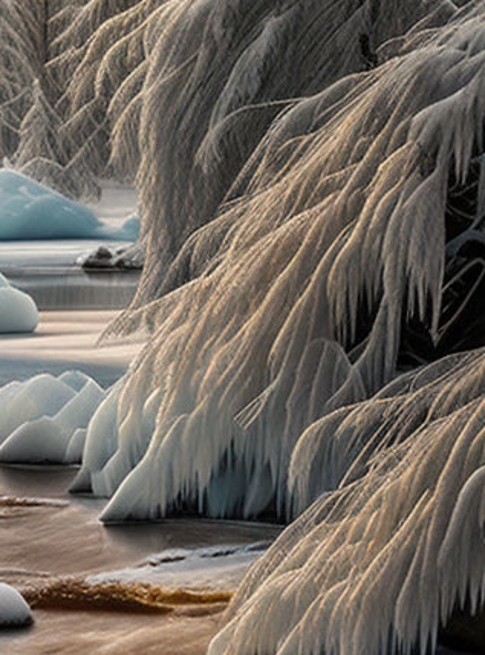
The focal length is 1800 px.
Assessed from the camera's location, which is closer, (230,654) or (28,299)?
(230,654)

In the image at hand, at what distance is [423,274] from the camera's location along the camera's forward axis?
629cm

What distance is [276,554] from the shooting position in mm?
5798

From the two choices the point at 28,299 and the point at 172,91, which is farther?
the point at 28,299

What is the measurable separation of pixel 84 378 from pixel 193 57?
2.60m

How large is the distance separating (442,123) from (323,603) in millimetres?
1920

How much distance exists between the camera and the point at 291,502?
7.56 meters

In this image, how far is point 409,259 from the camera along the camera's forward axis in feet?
20.8

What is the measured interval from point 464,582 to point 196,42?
7773 millimetres

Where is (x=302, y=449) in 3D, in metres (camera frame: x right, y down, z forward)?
(0.21, 0.43, 6.40)

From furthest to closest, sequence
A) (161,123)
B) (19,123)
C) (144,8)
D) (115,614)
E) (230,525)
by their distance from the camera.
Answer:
(19,123), (144,8), (161,123), (230,525), (115,614)

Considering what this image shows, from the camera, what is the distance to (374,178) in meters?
6.74

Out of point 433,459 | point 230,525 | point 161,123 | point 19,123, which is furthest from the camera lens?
point 19,123

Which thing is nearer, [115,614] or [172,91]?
[115,614]

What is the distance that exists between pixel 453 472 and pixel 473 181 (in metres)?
1.86

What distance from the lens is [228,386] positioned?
7206 millimetres

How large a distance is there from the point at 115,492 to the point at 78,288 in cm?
1722

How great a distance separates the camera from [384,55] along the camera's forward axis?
10663 millimetres

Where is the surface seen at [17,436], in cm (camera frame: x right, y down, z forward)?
(-130, 63, 1037)

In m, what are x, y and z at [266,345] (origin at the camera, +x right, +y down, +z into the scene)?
(0.10, 0.07, 7.14)

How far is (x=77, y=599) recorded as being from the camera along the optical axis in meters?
6.68

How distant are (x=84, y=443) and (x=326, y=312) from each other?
3.51 metres

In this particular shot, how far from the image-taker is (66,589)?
6828mm
